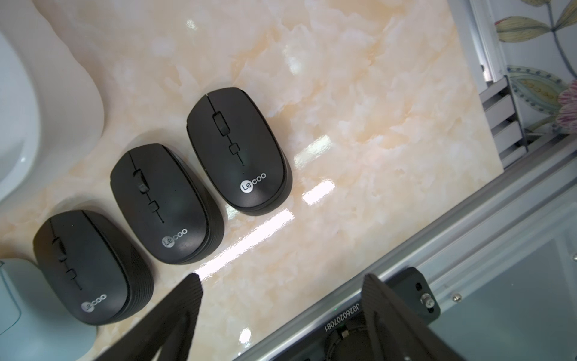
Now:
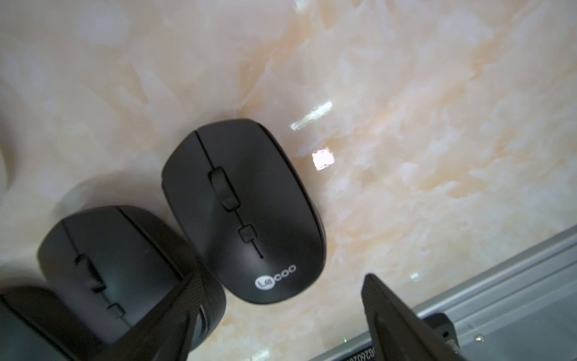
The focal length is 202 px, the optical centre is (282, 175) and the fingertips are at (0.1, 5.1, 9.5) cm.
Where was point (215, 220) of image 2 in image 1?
[216, 144]
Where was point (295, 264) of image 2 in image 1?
[265, 173]
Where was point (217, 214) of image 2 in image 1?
[217, 140]
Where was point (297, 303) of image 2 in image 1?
[280, 242]
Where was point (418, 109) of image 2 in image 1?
[340, 84]
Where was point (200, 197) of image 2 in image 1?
[208, 129]
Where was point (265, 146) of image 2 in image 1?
[244, 100]
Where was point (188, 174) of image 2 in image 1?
[201, 118]
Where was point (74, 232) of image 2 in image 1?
[135, 157]
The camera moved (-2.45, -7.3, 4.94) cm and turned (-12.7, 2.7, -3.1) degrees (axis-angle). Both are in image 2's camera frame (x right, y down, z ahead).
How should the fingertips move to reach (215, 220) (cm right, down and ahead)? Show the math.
In image 1: (216, 144)
Lens distortion: small
Without the rotation = (216, 144) rotated by (12.7, -2.7, 3.1) degrees = (204, 91)
Disparity in y = 91 - 220 = -129 px
Pixels from centre = 91 - 175 = -84 px
Depth = (focal length · move down - pixels from centre · move ahead) / disparity = (202 · (-7.3) - (-84) · 4.94) / (-129) = (-1474.6 - (-414.96)) / (-129) = -1059.64 / (-129) = 8.2 cm
Right of the camera ≈ -2.8 cm
Down from the camera ≈ 1.7 cm
From the fingertips = (right, down, depth) - fingertips = (-2.8, 1.7, 8.2) - (0.1, 5.1, 9.5) = (-2.9, -3.4, -1.3) cm
Between the fingers? no
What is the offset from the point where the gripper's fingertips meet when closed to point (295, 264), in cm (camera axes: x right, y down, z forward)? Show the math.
In image 1: (265, 173)
Lens distortion: small
Without the rotation = (265, 173) rotated by (12.7, -2.7, 3.1) degrees = (256, 126)
Disparity in y = 126 - 264 = -138 px
Pixels from centre = 126 - 175 = -49 px
Depth = (focal length · move down - pixels from centre · move ahead) / disparity = (202 · (-7.3) - (-49) · 4.94) / (-138) = (-1474.6 - (-242.06)) / (-138) = -1232.54 / (-138) = 8.9 cm
Right of the camera ≈ 0.5 cm
Down from the camera ≈ 3.7 cm
From the fingertips = (right, down, depth) - fingertips = (0.5, 3.7, 8.9) - (0.1, 5.1, 9.5) = (0.4, -1.4, -0.6) cm
Between the fingers? maybe
